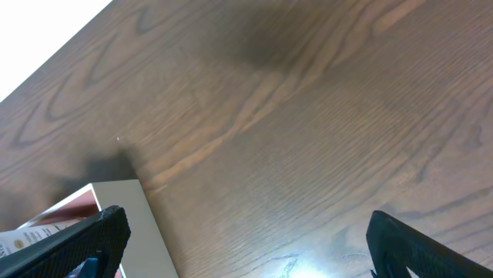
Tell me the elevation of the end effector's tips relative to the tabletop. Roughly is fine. The tips are 10 inches up.
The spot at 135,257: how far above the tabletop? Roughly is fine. Its height is 3 inches.
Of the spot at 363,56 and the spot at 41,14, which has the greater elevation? It's the spot at 41,14.
